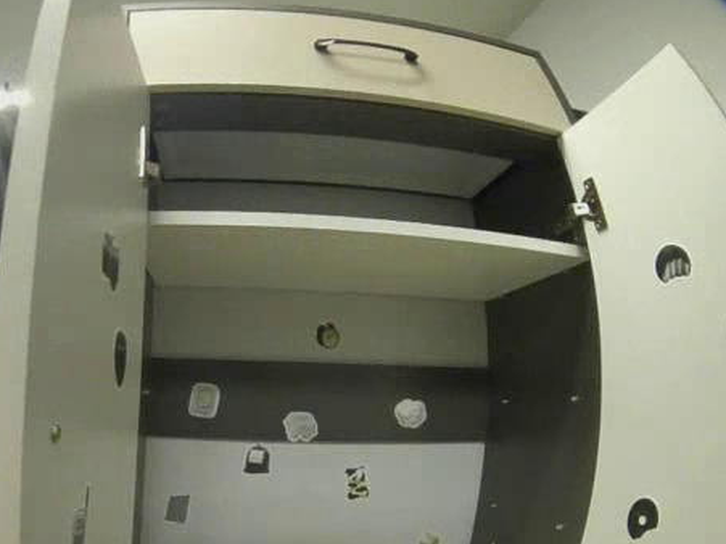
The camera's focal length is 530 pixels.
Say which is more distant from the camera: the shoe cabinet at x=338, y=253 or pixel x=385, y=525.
pixel x=385, y=525
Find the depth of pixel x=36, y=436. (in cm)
roughly 14.5 cm
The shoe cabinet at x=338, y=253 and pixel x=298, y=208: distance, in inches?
roughly 8.7 in
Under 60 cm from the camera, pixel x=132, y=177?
yep
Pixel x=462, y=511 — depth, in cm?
roughly 72.1 cm
